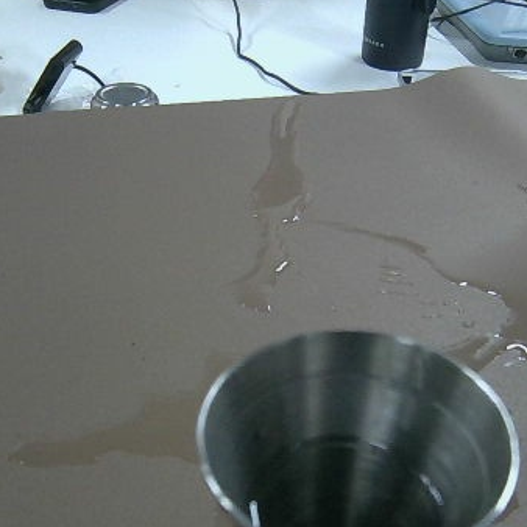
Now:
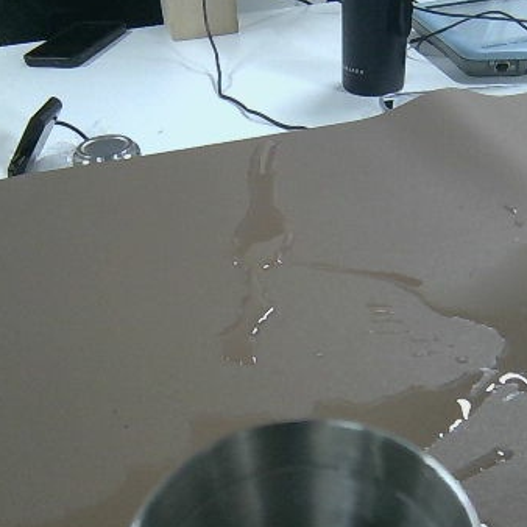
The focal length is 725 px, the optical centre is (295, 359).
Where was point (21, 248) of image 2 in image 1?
[43, 183]
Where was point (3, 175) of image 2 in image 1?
[20, 112]
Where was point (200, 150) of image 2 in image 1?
[223, 104]
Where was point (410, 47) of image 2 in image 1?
[431, 25]
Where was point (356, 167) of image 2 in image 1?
[376, 135]
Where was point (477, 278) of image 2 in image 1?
[487, 250]
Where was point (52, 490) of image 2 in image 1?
[70, 411]
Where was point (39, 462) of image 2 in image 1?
[58, 385]
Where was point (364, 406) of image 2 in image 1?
hidden
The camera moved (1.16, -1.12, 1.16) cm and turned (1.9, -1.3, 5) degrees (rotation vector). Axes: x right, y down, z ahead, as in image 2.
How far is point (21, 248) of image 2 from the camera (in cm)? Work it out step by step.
Match in image 1: (43, 183)
Lens distortion: small
Without the rotation = (43, 183) rotated by (-1.9, 1.3, -5) degrees = (50, 231)
Disparity in x = 50 − 21 = 29 px
Pixels from centre = 50 − 295 = -245 px
Depth = (focal length × move right − pixels from centre × move ahead) ÷ disparity = (725 × 1.16 − (-245) × 1.16) ÷ 29 = (841 − (-284.2)) ÷ 29 = 1125.2 ÷ 29 = 38.8 cm
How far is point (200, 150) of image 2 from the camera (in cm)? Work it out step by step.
Match in image 1: (223, 104)
Lens distortion: small
Without the rotation = (223, 104) rotated by (-1.9, 1.3, -5) degrees = (220, 138)
Disparity in x = 220 − 200 = 20 px
Pixels from centre = 220 − 295 = -75 px
Depth = (focal length × move right − pixels from centre × move ahead) ÷ disparity = (725 × 1.16 − (-75) × 1.16) ÷ 20 = (841 − (-87)) ÷ 20 = 928 ÷ 20 = 46.4 cm
